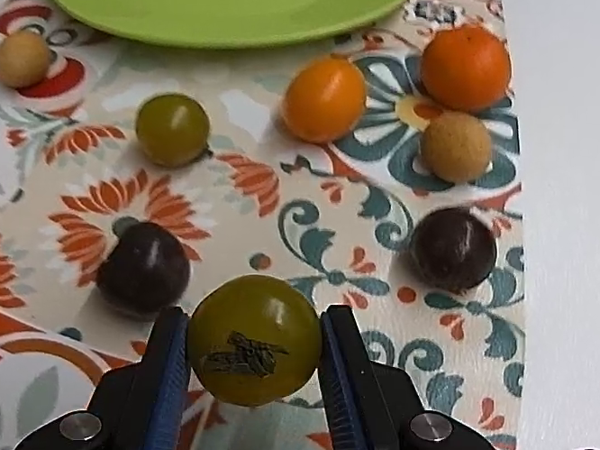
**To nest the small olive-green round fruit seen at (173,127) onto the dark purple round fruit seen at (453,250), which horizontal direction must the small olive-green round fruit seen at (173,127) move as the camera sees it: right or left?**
Right

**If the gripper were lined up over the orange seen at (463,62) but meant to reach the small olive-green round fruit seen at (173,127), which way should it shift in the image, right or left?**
Left

